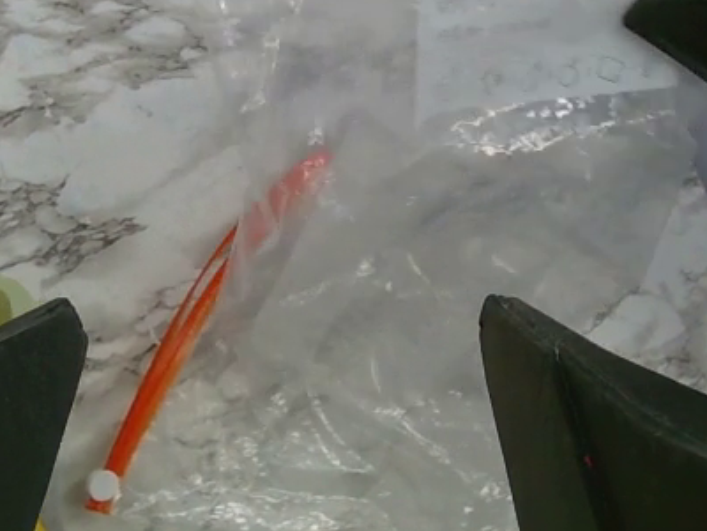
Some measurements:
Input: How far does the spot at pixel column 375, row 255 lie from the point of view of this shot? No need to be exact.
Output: Roughly 51 centimetres from the viewpoint.
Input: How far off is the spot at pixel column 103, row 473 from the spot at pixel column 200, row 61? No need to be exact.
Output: Roughly 29 centimetres.
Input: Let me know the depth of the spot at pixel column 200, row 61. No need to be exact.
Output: It's roughly 49 centimetres from the lens.
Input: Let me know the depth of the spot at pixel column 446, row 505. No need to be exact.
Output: Depth: 48 centimetres.
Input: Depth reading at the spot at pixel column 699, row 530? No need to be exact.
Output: That's 7 centimetres.
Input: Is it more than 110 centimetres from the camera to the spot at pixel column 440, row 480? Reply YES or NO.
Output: NO
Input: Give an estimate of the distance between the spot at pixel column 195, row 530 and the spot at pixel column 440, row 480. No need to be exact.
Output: Around 17 centimetres.
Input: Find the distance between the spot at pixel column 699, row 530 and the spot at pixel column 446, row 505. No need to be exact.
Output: Just about 44 centimetres.
